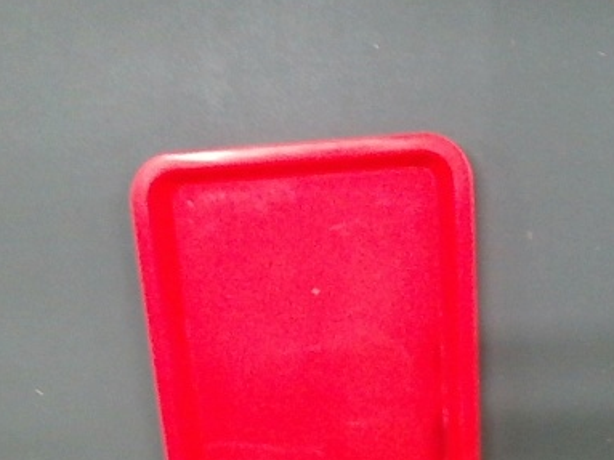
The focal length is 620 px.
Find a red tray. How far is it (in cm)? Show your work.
Pixel: (307, 266)
Edge pixels: (151, 344), (474, 333)
Span in pixels = √((474 - 151)² + (344 - 333)²) = 323 px
Actual span ≈ 26.6 cm
Depth = focal length · actual span / span in pixels = 620 · 26.6 / 323 = 51.1 cm
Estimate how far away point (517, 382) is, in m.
0.520
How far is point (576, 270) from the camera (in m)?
0.496
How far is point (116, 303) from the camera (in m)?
0.537
